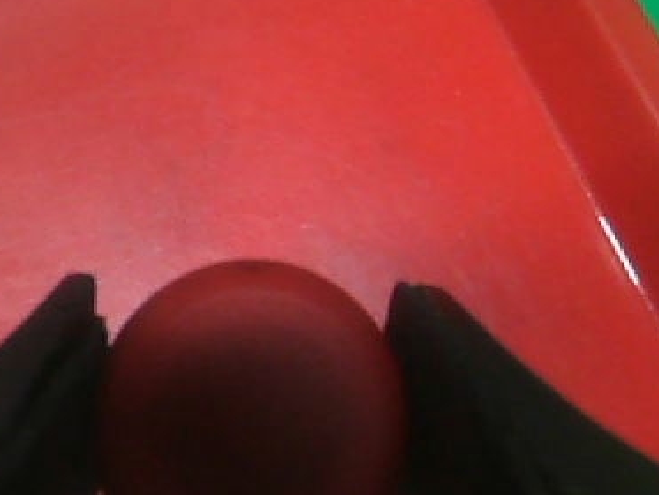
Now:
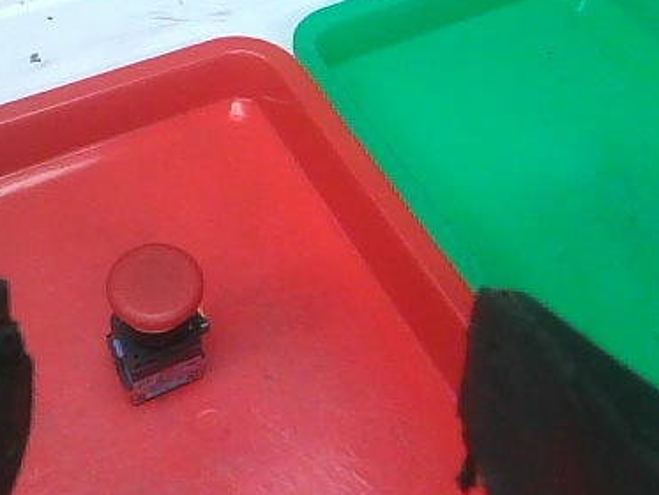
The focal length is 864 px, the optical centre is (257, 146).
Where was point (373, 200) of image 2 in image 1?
out of view
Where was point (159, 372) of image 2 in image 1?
hidden
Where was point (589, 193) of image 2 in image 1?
out of view
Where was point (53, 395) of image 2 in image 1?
hidden
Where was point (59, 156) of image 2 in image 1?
out of view
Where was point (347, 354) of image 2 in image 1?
hidden
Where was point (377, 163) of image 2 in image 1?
out of view
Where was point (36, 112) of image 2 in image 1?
out of view
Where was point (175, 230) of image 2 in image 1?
[266, 130]
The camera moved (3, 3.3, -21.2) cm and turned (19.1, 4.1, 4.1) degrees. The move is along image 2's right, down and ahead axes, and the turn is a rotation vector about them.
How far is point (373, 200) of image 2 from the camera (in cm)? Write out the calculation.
Match in image 1: out of view, so can't triangulate
Depth ≈ 42.9 cm
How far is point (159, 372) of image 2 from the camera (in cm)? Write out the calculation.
Match in image 1: hidden, so can't triangulate
Depth ≈ 37.0 cm
